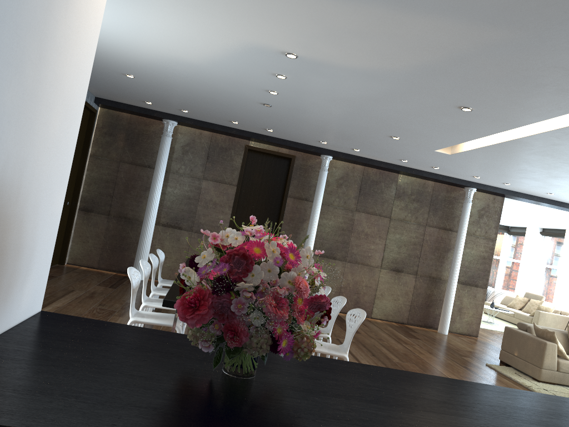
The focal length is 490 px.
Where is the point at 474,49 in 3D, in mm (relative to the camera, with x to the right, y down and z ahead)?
(1386, -1196, 3600)

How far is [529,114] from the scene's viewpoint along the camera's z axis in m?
4.82

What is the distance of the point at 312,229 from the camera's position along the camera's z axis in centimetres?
920

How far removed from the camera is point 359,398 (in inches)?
66.6

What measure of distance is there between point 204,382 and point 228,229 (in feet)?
1.65

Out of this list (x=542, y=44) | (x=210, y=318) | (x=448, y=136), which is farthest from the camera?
(x=448, y=136)

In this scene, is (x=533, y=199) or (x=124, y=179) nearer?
(x=124, y=179)

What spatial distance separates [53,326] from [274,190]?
25.9 feet

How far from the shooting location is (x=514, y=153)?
21.5 ft

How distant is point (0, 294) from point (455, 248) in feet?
30.0

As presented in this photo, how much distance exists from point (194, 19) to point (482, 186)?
7.18 meters

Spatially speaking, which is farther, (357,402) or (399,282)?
(399,282)

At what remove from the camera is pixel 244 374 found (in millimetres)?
1662

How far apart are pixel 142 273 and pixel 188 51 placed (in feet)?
16.1

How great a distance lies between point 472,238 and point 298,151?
3.95m

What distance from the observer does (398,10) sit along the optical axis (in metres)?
3.23

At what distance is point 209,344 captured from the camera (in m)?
1.57

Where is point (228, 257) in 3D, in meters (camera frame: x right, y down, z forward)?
(-0.17, 0.14, 1.53)

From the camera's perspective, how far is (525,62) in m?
3.64

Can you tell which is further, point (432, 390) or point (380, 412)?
point (432, 390)

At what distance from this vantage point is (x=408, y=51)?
12.7ft

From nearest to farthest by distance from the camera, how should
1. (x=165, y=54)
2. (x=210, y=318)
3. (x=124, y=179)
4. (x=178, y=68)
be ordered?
(x=210, y=318)
(x=165, y=54)
(x=178, y=68)
(x=124, y=179)

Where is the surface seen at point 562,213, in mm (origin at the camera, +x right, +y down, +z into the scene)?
(6476, 6, 11497)
